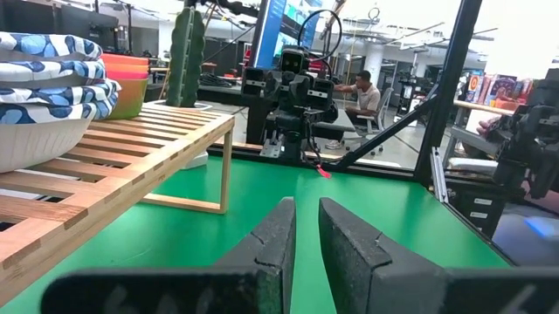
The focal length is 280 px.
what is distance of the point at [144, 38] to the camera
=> 483.7 cm
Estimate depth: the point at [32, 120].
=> 13.6 cm
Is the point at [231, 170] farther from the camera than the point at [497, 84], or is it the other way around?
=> the point at [497, 84]
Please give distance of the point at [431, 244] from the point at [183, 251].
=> 39.1 cm
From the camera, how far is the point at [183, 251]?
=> 37.6 cm
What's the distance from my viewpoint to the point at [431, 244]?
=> 46.9 cm
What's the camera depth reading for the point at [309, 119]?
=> 73.4 cm
